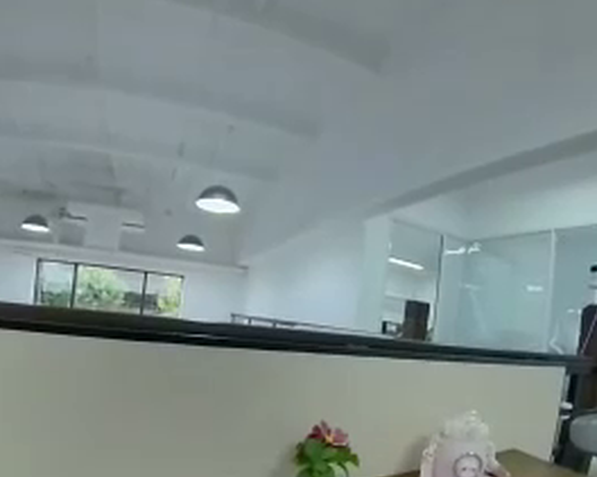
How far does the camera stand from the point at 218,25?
313.9 centimetres

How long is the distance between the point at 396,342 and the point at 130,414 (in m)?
0.530

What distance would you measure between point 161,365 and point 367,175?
3263 mm

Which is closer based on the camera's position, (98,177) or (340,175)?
(340,175)

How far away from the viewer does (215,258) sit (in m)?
5.367

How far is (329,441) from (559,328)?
376.3 cm

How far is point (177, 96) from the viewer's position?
403.0 cm

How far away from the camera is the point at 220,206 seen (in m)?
4.091

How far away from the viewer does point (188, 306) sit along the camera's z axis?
5.055 metres

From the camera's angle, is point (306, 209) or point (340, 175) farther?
point (306, 209)

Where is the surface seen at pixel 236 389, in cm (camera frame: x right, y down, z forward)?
(-9.9, 23.4, 49.0)

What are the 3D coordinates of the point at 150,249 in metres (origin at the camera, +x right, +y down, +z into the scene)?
(-2.373, 0.113, 5.285)

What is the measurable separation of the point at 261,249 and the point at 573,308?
4.187 metres

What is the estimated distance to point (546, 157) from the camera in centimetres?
189.1

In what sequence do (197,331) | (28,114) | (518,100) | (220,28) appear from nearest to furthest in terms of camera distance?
(197,331), (518,100), (220,28), (28,114)

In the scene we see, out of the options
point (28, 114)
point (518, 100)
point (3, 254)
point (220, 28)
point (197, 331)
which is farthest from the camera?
point (3, 254)

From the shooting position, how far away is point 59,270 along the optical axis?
185.89 inches

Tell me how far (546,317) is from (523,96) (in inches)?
96.30

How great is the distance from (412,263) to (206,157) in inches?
127.65

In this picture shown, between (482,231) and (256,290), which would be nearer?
(482,231)

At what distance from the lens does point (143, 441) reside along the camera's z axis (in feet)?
1.360

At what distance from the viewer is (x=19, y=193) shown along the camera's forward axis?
4794 mm

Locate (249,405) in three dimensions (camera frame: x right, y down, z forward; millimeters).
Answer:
(-79, 264, 493)
